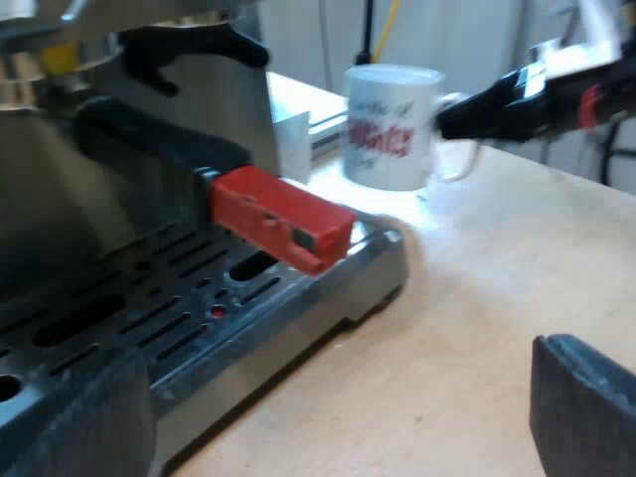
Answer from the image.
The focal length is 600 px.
**Is the breadth of the red block smaller than 0.039 m?
Options: Yes | No**
Yes

**Tell me which of the espresso machine and the red block is more distant from the lens.
Options: the red block | the espresso machine**
the espresso machine

**How much does the red block measure along its longest side?
Options: 0.025 m | 0.049 m | 0.007 m | 0.013 m**
0.049 m

